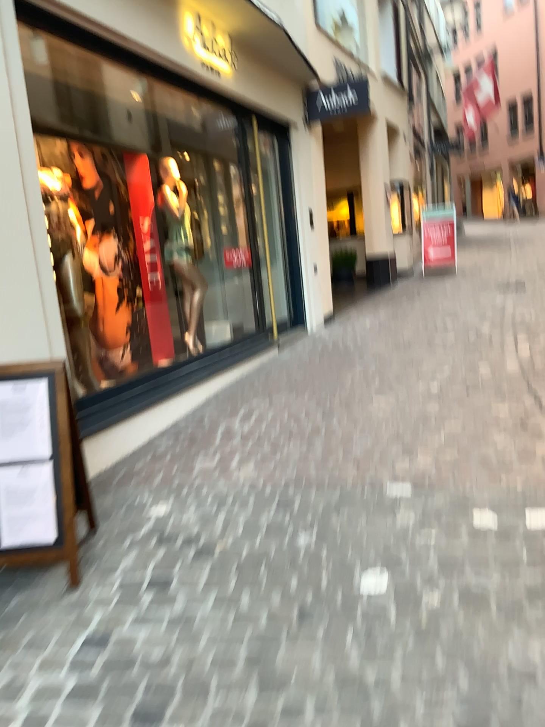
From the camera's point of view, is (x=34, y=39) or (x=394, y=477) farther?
(x=34, y=39)

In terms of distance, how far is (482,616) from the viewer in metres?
1.97

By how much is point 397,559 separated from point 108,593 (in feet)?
3.57

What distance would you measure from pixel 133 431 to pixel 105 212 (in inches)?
77.7

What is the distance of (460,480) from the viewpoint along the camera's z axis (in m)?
3.00

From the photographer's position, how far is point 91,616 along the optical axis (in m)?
2.09

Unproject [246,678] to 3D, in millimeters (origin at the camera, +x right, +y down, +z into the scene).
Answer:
(-70, 931, 1747)

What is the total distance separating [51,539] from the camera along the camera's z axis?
2271mm

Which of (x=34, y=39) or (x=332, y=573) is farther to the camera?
(x=34, y=39)

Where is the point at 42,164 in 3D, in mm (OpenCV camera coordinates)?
(-1488, -1241, 3945)

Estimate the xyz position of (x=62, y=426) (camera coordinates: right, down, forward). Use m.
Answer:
(-0.79, 0.27, 2.29)

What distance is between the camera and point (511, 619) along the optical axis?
1951mm

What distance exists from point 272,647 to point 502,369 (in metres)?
3.61

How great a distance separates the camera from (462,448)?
11.1 feet

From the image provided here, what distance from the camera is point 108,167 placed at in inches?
195

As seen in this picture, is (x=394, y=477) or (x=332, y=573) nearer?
(x=332, y=573)

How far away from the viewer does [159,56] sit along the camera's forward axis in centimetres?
413

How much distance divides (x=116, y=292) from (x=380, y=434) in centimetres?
247

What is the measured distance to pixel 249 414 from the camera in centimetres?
426

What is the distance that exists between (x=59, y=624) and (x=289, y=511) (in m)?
1.10

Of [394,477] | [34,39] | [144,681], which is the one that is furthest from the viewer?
[34,39]

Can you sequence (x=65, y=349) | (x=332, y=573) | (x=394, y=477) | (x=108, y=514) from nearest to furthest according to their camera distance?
(x=332, y=573) < (x=108, y=514) < (x=394, y=477) < (x=65, y=349)

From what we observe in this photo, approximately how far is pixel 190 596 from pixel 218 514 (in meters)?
0.65
